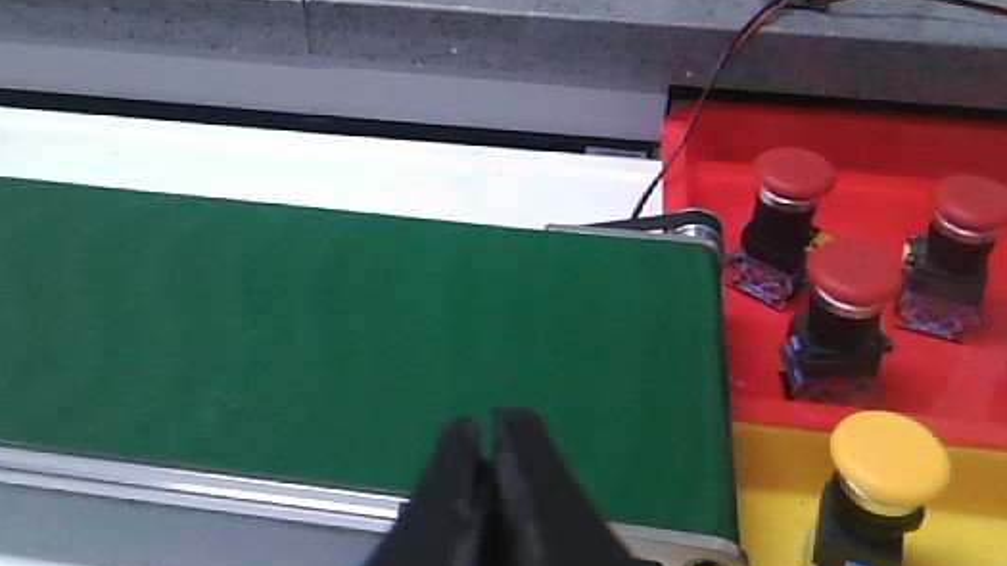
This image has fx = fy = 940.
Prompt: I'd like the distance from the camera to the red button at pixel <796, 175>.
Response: 44.3 centimetres

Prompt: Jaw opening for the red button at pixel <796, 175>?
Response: 3.5 centimetres

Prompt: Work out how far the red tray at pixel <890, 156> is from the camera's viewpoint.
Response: 56.8 centimetres

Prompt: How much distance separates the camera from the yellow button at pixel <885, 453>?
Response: 31.6 centimetres

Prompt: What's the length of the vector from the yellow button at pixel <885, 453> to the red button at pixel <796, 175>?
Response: 16.2 centimetres

